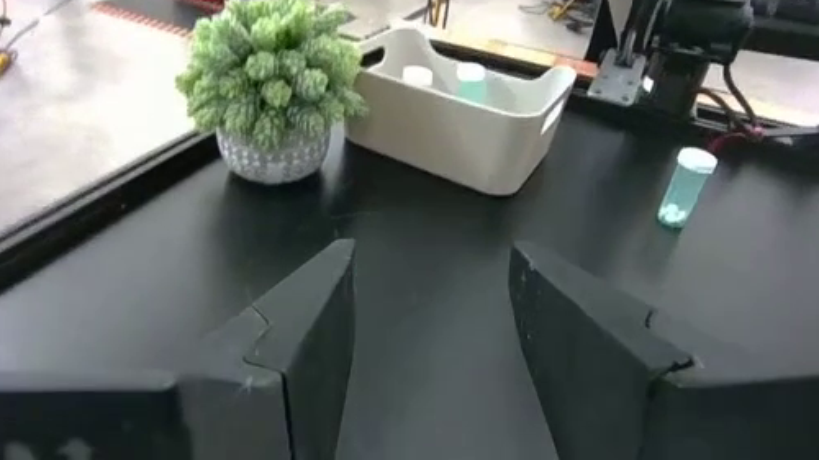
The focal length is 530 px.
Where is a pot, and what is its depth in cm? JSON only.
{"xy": [272, 161], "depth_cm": 40.9}
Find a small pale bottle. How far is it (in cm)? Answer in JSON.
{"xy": [687, 185], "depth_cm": 41.1}
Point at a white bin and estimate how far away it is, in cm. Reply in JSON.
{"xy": [457, 117], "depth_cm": 42.1}
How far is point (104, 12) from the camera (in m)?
3.129
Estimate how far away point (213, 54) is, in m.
0.373
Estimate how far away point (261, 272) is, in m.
0.353
